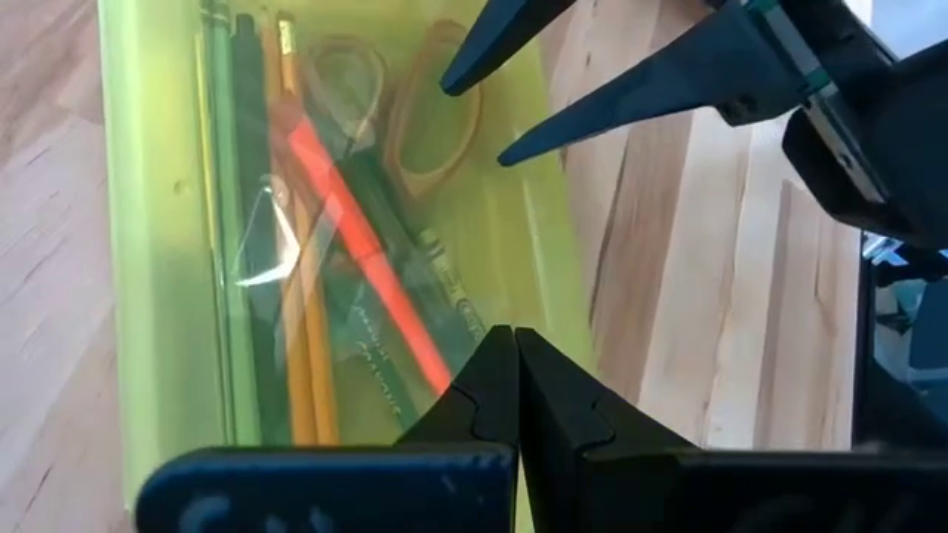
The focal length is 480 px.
TCP delta to the orange pen @ column 301, row 139 = left 7.6 cm, up 4.1 cm, forward 8.6 cm
